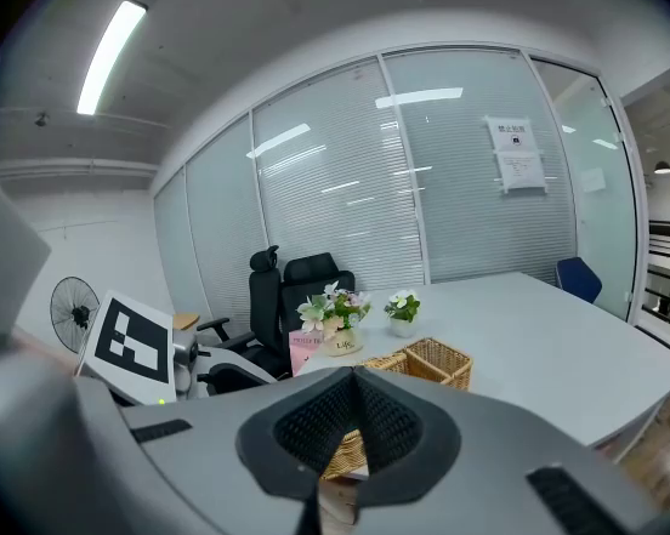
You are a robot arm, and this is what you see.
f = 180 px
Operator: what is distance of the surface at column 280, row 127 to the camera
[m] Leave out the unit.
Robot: 1.226
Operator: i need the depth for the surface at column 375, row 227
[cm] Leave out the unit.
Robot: 109.6
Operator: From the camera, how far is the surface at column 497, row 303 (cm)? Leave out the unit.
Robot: 54.6
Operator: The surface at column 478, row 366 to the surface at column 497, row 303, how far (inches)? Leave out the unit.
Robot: 15.8
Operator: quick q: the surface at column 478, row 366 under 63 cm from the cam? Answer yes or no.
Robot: Yes.
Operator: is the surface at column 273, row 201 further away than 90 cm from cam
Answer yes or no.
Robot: Yes.
